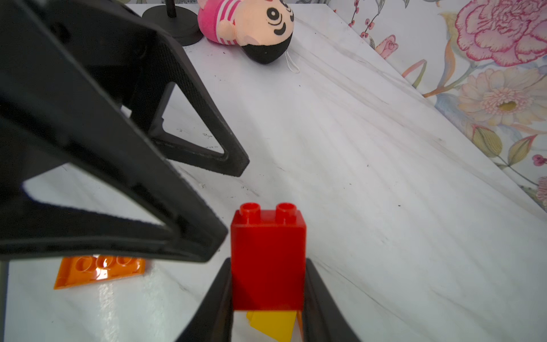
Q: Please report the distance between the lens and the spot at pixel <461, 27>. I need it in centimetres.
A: 39.1 centimetres
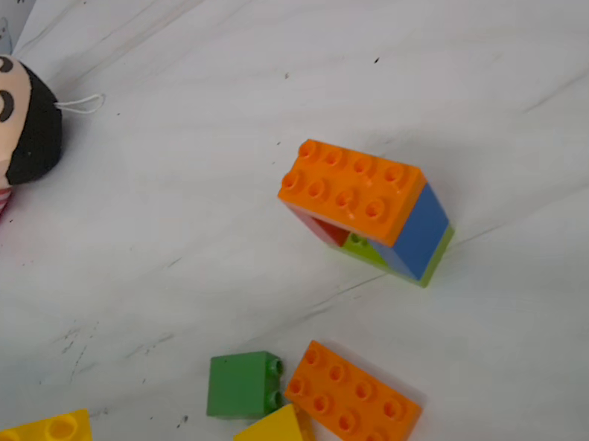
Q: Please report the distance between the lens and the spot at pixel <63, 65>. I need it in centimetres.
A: 57.2 centimetres
